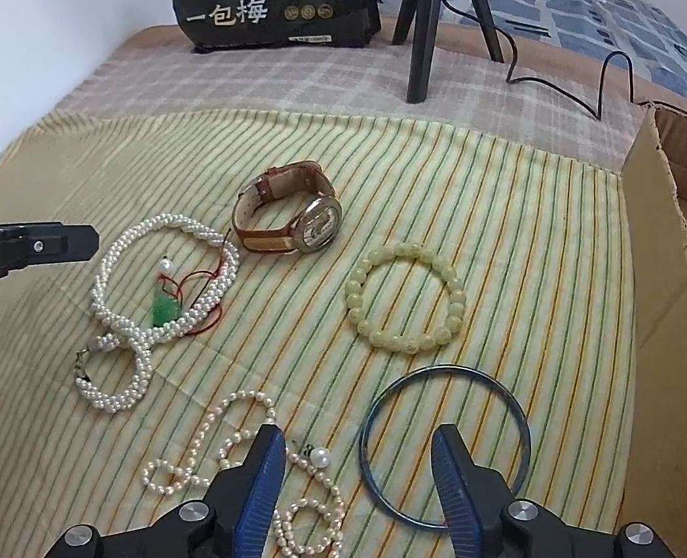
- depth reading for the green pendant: 20.1 cm
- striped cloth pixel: (498, 210)
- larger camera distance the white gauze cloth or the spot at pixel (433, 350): Not in frame
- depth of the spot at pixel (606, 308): 17.4 cm
